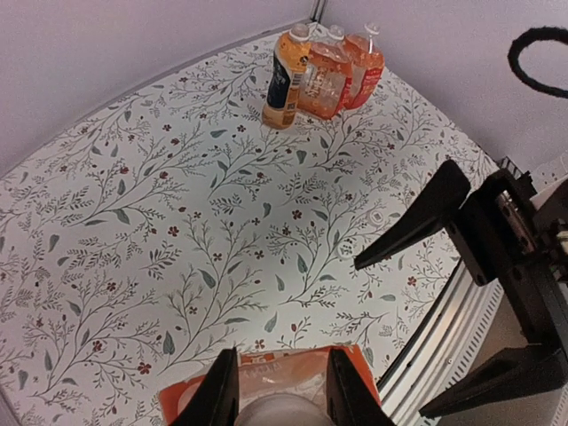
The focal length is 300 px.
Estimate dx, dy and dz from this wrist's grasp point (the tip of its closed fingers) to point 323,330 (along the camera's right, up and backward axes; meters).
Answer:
(0.061, -0.124, -0.318)

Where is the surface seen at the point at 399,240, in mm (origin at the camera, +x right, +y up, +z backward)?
(65, -17, -157)

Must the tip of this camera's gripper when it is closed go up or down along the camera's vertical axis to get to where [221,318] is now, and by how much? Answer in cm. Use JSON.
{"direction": "down", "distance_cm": 9.9}

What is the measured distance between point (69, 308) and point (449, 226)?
478 mm

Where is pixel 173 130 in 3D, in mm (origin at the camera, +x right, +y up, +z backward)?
(-202, 148, -531)

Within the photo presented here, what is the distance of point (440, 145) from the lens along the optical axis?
649 millimetres

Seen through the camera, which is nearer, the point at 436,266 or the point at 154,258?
the point at 154,258

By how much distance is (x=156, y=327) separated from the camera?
0.372 meters

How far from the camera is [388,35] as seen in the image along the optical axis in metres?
0.751

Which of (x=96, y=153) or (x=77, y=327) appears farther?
(x=96, y=153)

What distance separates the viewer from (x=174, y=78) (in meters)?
0.599

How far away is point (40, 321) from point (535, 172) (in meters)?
0.916

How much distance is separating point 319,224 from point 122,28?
520 millimetres

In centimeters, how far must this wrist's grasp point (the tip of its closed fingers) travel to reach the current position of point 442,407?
9.9

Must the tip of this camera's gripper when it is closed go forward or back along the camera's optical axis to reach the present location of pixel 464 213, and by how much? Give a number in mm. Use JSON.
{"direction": "forward", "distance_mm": 78}

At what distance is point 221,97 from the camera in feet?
1.938

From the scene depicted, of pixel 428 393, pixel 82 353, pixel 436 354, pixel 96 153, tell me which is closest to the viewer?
pixel 82 353

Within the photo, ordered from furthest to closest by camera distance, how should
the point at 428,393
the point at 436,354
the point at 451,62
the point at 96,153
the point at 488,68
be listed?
the point at 451,62 > the point at 488,68 > the point at 96,153 > the point at 436,354 > the point at 428,393

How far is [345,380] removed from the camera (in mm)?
72

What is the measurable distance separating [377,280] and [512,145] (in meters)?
0.610

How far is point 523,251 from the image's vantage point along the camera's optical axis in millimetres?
134

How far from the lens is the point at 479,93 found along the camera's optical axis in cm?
66.1

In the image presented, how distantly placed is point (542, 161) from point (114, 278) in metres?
1.023

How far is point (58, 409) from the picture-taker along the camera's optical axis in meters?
0.280

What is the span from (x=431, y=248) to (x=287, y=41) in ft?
1.424

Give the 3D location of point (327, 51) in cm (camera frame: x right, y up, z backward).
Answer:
(8.3, 28.5, -49.5)

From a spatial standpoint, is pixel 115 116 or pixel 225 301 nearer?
pixel 225 301
